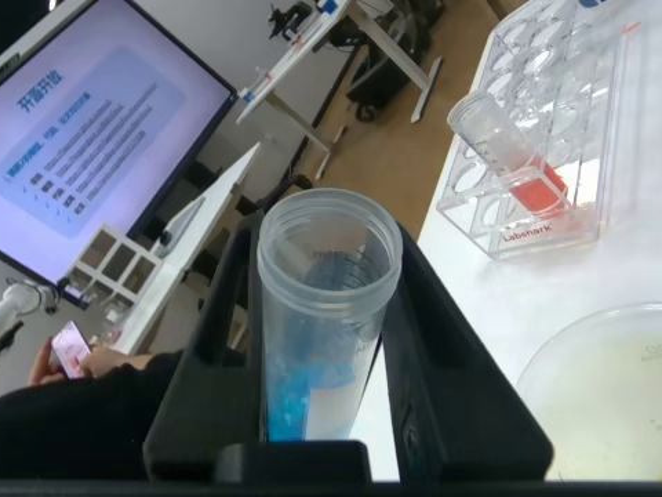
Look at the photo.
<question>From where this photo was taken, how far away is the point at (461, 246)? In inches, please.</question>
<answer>The camera is 16.4 in from the point at (461, 246).</answer>
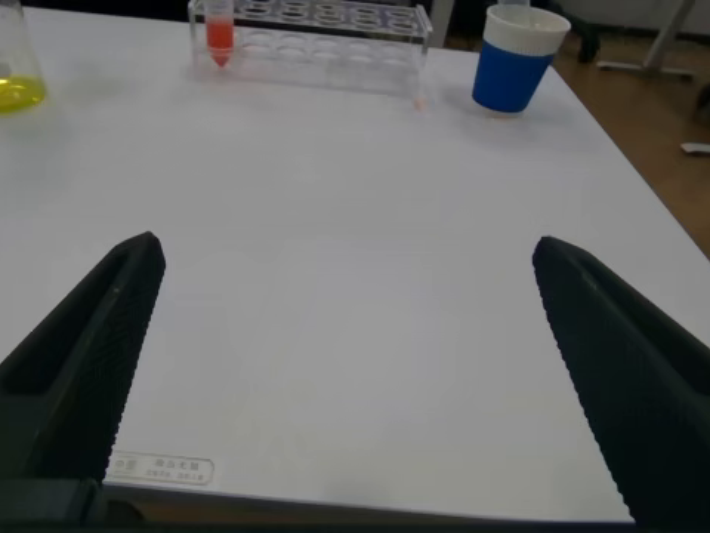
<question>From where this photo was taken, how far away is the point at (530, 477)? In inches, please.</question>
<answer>The camera is 9.2 in from the point at (530, 477).</answer>
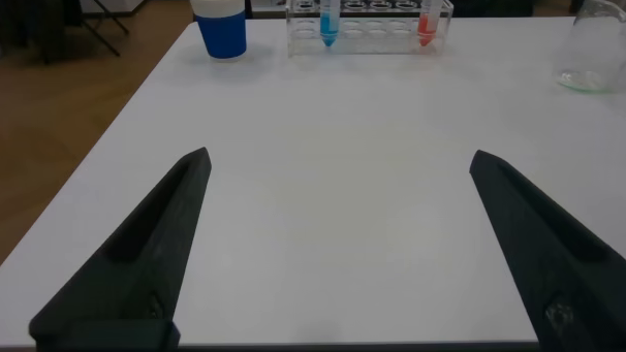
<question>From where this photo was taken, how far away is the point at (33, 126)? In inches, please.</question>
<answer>The camera is 63.8 in from the point at (33, 126).</answer>
